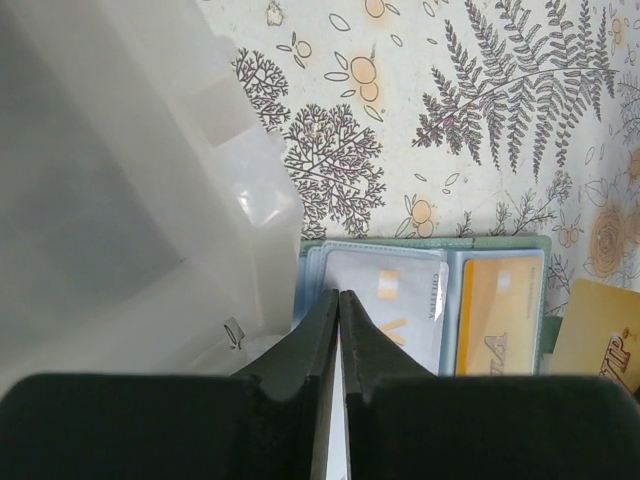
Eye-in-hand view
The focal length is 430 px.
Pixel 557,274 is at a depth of 228 mm.
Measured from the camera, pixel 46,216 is 114 mm away.
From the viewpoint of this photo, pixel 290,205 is 63 mm away.
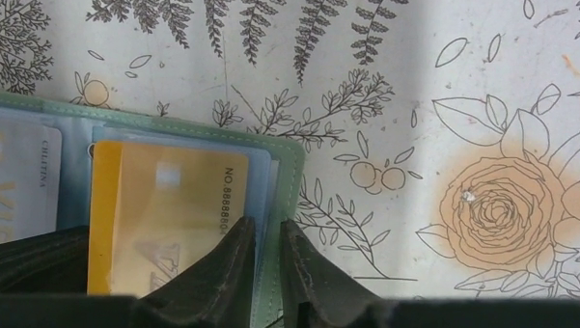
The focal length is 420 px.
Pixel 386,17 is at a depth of 143 mm.
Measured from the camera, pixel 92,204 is 140 mm away.
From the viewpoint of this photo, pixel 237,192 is 146 mm away.
